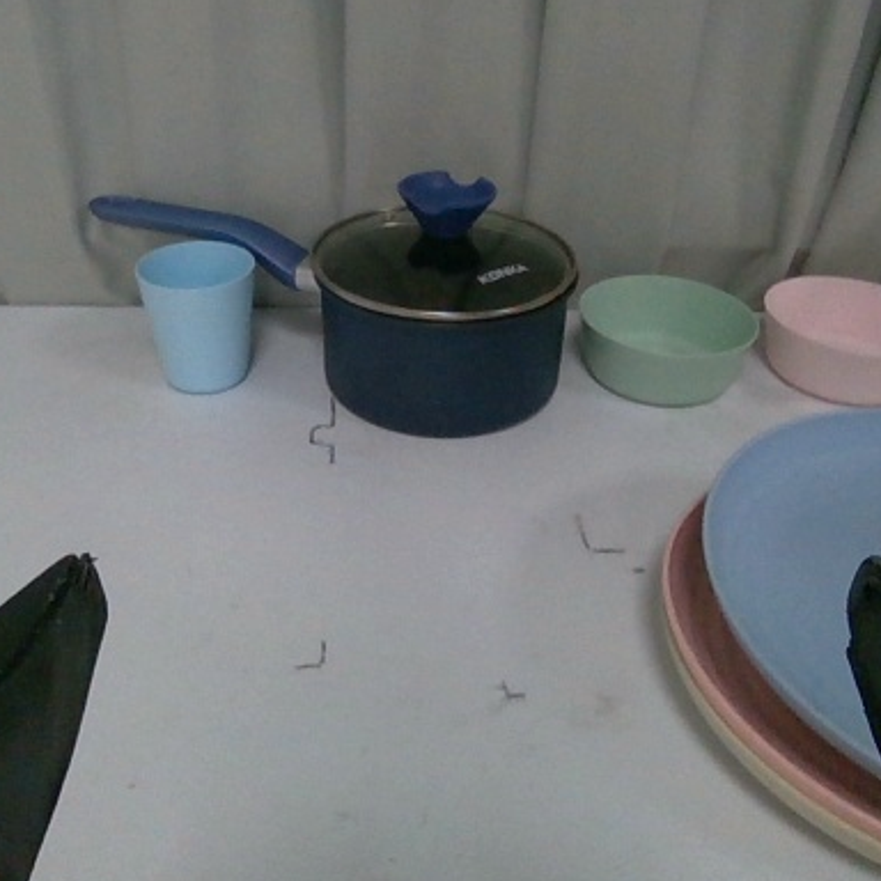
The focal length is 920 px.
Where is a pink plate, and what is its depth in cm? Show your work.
Position in the image: (824, 788)
Opposite edges: (665, 555), (874, 862)
Size in pixels = √((874 - 665)² + (862 - 555)²) = 371 px
Real size ≈ 14.2 cm
Distance from the camera = focal length × real size / size in pixels = 920 × 14.2 / 371 = 35.2 cm
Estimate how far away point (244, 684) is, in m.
0.41
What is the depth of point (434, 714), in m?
0.39
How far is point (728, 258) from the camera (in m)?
0.69
